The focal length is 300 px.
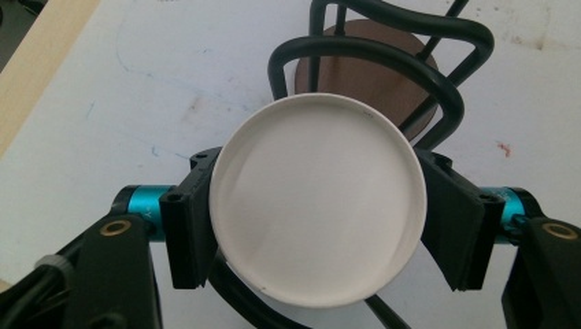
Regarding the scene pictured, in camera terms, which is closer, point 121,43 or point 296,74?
point 296,74

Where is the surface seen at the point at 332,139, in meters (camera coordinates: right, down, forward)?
(0.011, -0.007, 0.078)

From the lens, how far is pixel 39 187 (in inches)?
9.00

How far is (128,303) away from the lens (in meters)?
0.050

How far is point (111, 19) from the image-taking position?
0.852ft

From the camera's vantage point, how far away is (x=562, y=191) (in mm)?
205

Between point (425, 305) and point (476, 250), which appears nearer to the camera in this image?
point (476, 250)

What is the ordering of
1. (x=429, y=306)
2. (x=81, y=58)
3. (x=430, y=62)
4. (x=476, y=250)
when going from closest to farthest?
(x=476, y=250) → (x=429, y=306) → (x=430, y=62) → (x=81, y=58)

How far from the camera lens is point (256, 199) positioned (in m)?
0.079

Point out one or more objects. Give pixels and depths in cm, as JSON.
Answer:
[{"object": "white paper cup", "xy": [317, 199], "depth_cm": 7.8}]

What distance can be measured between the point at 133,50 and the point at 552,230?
28.9 centimetres

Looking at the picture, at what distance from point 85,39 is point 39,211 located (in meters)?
0.149

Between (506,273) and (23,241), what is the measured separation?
0.342m

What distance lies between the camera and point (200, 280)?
79 mm

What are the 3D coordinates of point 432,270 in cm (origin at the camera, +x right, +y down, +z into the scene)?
(9.5, 7.1, 19.8)

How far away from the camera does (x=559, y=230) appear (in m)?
0.065

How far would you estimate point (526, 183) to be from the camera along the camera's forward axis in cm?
20.8

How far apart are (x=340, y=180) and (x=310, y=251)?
0.066 ft
